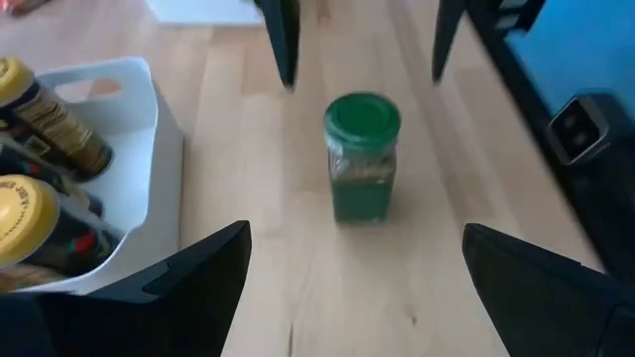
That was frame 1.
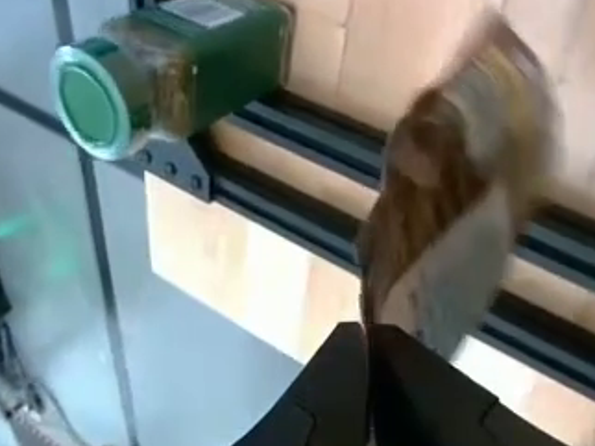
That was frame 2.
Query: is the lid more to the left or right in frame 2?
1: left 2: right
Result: 1
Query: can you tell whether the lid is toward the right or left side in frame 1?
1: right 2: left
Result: 2
